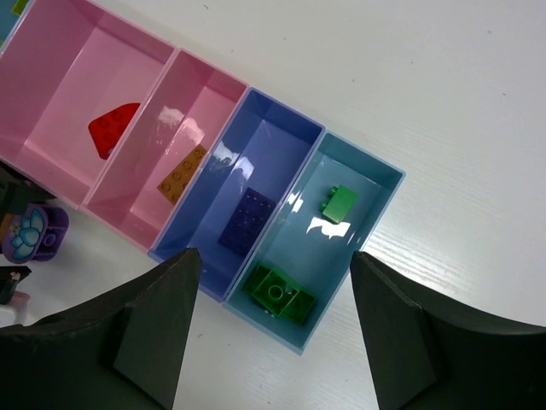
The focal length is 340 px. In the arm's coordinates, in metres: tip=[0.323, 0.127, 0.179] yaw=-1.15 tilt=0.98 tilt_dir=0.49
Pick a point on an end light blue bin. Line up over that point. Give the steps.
End light blue bin: at (308, 247)
Going straight down, the gripper lands at: (295, 254)
Gap right in the image ≈ 0.013 m
Gap up in the image ≈ 0.006 m
Image right, in the arm's axes = (cos(yaw), sin(yaw)) = (cos(-1.15), sin(-1.15)) = (0.408, -0.913)
Image up, in the arm's axes = (-sin(yaw), cos(yaw)) = (0.913, 0.408)
Move = gap right · image right + gap up · image up = 0.013 · (0.408, -0.913) + 0.006 · (0.913, 0.408) = (0.011, -0.009) m
New position = tip + move = (0.323, 0.127) + (0.011, -0.009) = (0.334, 0.118) m
Length of the move = √(0.011² + (-0.009)²) = 0.014 m
Lined up already (within 0.02 m)? 0.014 < 0.02, so yes
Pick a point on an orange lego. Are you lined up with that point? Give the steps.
Orange lego: at (173, 185)
Going straight down, the gripper lands at: (295, 254)
Gap right in the image ≈ -0.124 m
Gap up in the image ≈ 0.071 m
Image right, in the arm's axes = (cos(yaw), sin(yaw)) = (cos(-1.15), sin(-1.15)) = (0.408, -0.913)
Image up, in the arm's axes = (-sin(yaw), cos(yaw)) = (0.913, 0.408)
Move = gap right · image right + gap up · image up = -0.124 · (0.408, -0.913) + 0.071 · (0.913, 0.408) = (0.014, 0.142) m
New position = tip + move = (0.323, 0.127) + (0.014, 0.142) = (0.337, 0.269) m
Length of the move = √(0.014² + 0.142²) = 0.143 m
Lined up (within 0.02 m)? 0.143 ≥ 0.02, so no
